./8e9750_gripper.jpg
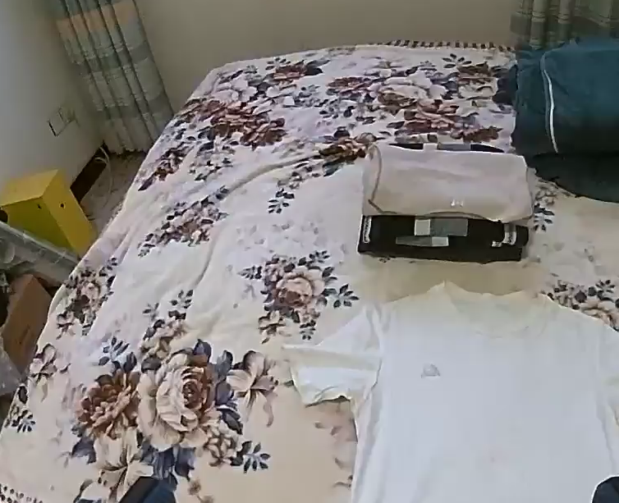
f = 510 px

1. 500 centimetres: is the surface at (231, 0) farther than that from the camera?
no
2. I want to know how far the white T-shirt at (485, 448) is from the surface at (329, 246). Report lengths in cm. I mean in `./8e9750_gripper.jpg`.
51.1 centimetres
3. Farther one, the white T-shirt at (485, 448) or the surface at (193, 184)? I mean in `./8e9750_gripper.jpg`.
the surface at (193, 184)
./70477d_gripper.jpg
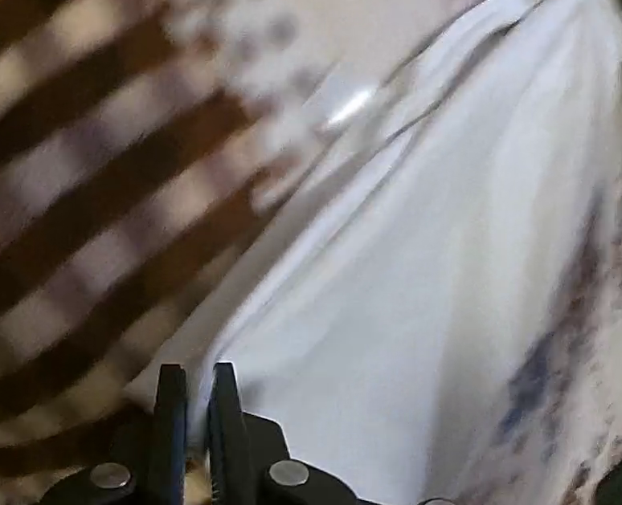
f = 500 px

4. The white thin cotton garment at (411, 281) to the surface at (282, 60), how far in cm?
10.4 centimetres
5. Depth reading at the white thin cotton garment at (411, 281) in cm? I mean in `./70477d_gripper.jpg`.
20.7 centimetres
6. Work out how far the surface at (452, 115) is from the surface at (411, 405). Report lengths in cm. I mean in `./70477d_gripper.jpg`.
13.2 centimetres
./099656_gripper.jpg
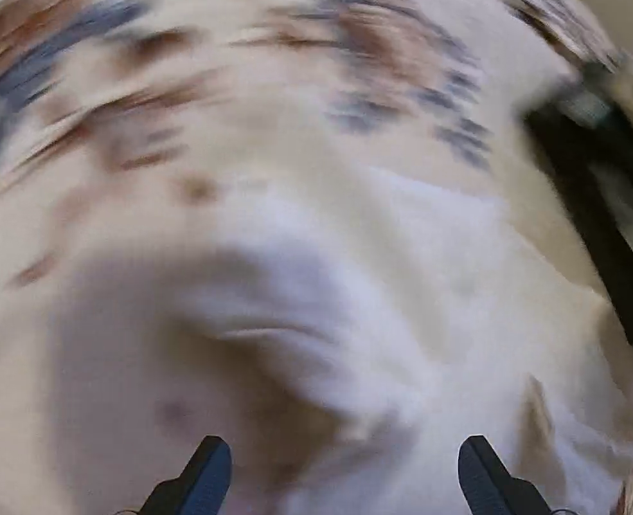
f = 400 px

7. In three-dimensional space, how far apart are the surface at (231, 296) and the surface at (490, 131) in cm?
25.7 centimetres
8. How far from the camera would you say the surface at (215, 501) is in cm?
8.6 centimetres
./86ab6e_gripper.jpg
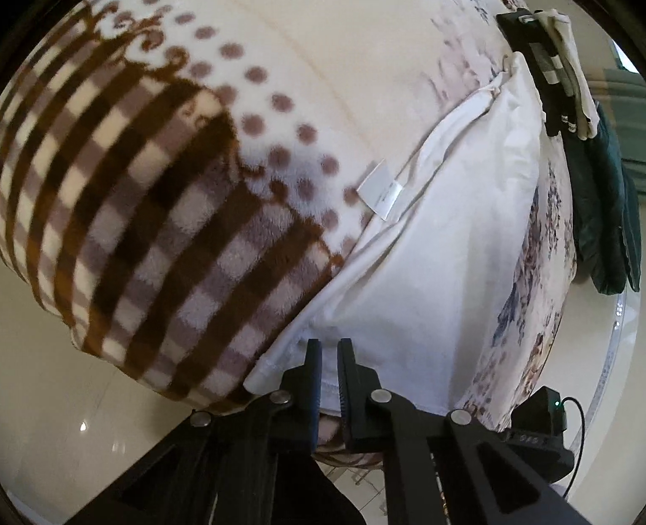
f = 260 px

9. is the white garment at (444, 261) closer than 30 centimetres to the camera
yes
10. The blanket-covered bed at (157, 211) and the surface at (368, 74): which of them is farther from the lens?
the surface at (368, 74)
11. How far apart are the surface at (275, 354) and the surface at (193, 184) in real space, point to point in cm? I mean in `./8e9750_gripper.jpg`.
58.5 centimetres
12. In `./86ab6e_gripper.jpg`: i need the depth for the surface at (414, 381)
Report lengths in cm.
19.9 centimetres
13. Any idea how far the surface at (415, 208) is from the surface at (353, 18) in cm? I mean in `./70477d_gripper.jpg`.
8.1 centimetres
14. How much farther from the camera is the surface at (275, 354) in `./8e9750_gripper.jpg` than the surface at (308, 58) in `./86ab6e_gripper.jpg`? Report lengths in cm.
74.4 centimetres
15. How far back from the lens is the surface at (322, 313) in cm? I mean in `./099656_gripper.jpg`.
17.9 centimetres
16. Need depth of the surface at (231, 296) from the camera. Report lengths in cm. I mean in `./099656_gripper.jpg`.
16.3 centimetres
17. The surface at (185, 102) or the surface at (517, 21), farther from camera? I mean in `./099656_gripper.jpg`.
the surface at (517, 21)
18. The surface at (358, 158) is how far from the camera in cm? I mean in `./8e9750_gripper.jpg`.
120.6 centimetres
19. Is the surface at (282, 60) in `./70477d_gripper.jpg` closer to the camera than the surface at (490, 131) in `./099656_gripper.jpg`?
yes
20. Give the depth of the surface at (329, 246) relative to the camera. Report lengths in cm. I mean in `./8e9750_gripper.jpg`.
102.1 centimetres
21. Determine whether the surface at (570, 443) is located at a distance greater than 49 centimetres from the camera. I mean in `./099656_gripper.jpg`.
no
